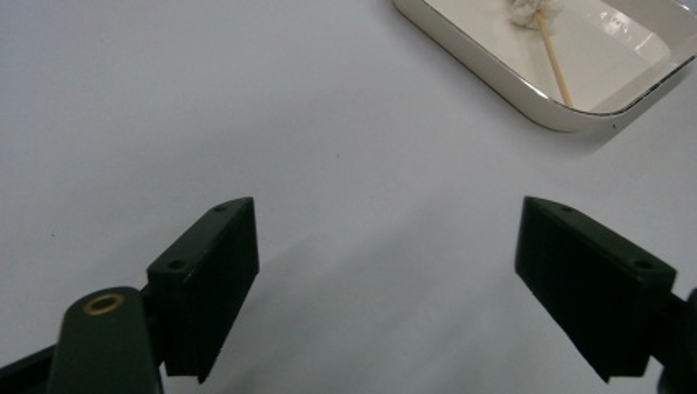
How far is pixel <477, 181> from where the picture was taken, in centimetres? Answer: 14.8cm
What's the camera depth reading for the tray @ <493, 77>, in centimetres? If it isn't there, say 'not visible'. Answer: 17.1cm
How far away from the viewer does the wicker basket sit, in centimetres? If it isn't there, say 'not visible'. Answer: not visible
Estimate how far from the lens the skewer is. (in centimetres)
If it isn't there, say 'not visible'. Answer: 19.4cm
